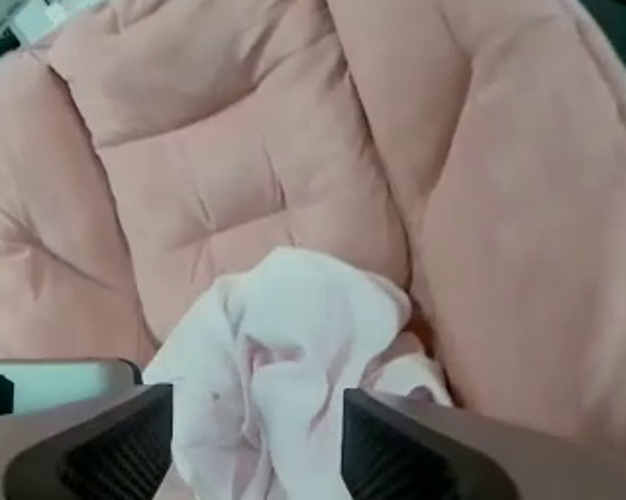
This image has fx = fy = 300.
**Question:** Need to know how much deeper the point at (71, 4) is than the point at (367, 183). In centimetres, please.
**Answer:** Roughly 32.8 centimetres farther from the camera.

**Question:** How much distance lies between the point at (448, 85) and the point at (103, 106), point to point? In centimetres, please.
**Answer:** roughly 37.0 centimetres

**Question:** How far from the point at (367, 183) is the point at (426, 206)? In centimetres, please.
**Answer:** approx 6.2 centimetres

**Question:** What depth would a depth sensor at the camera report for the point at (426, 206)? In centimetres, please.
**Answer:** 25.6 centimetres, roughly.

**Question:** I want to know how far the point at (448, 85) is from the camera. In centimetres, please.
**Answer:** 19.8 centimetres or so.

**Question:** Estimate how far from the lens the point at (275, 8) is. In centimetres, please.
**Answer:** It's about 25.2 centimetres away.

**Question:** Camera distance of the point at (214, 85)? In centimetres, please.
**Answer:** Close to 28.7 centimetres.

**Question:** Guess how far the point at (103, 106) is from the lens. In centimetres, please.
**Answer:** Approximately 28.6 centimetres.

